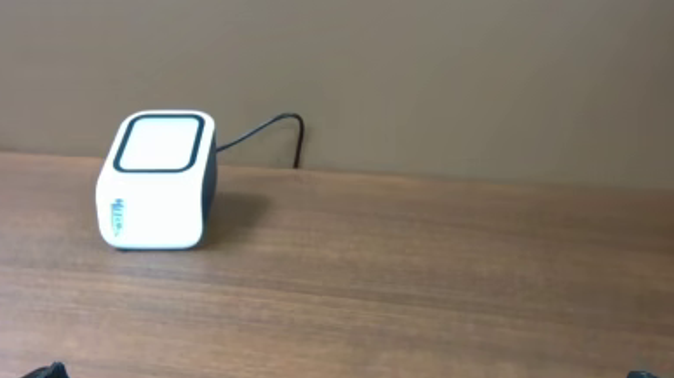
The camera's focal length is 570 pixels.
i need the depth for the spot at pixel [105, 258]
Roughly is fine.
The spot at pixel [105, 258] sits about 477mm away.
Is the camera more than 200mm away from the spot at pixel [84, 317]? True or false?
True.
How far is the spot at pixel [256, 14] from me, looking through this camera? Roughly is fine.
The depth is 582mm.
